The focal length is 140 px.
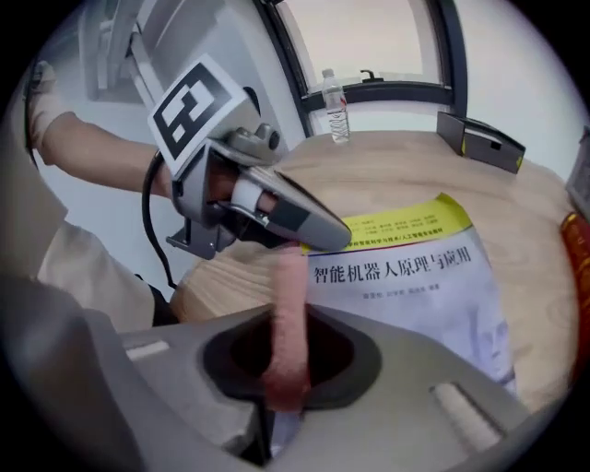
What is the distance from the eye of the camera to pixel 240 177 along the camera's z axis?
4.12 inches

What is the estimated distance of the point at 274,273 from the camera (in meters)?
0.162

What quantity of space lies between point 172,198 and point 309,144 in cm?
54.0

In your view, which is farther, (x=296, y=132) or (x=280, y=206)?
(x=296, y=132)

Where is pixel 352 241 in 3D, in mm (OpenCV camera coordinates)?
(59, 5, 138)

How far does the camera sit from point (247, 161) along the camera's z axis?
0.303 feet

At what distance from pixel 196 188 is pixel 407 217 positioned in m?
0.200

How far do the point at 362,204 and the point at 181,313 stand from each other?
0.328 meters

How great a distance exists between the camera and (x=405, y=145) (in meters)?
0.275

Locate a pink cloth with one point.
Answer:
(288, 276)

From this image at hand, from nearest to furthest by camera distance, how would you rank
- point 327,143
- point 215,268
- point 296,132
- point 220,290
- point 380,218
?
point 380,218 → point 220,290 → point 215,268 → point 327,143 → point 296,132

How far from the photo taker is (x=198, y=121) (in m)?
0.068

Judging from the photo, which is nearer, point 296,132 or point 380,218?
point 380,218

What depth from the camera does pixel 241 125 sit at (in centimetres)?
9.9

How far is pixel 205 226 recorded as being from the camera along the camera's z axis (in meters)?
0.103

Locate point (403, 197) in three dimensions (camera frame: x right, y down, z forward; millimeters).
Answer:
(156, -56, 169)

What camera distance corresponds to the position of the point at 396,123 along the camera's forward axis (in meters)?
0.561

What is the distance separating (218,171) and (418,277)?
18.5 cm
